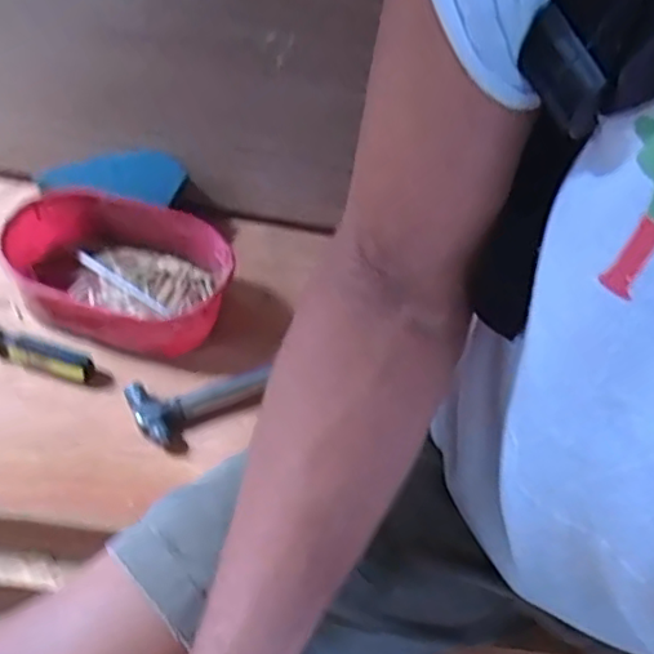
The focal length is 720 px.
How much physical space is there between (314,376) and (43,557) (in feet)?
1.093

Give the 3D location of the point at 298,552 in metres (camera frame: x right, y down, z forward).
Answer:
(-0.013, 0.103, 0.308)

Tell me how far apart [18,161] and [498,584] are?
0.567 meters

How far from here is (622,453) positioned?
259mm

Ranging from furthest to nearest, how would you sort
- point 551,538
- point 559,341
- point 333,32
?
1. point 333,32
2. point 551,538
3. point 559,341

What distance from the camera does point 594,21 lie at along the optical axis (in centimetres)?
20.6

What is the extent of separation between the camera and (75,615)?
35.2 centimetres

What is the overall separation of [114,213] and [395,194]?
414 millimetres

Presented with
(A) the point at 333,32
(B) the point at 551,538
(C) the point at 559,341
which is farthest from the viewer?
(A) the point at 333,32

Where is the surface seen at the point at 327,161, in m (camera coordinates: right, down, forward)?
(-0.004, -0.138, 0.694)

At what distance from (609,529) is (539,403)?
6.4 cm

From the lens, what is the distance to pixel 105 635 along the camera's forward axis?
34.4 cm

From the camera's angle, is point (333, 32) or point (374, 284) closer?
point (374, 284)

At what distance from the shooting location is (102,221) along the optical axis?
646 mm

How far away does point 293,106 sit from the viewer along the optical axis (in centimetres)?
67.6

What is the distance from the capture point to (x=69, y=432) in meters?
0.547

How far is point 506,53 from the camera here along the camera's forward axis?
0.777 ft

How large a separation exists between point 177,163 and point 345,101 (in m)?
0.158

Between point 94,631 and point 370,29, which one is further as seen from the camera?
point 370,29

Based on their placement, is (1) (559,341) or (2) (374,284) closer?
(1) (559,341)

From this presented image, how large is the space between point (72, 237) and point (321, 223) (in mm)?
229

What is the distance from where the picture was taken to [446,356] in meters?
0.352

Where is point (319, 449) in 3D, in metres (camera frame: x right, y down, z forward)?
(-0.005, 0.057, 0.318)
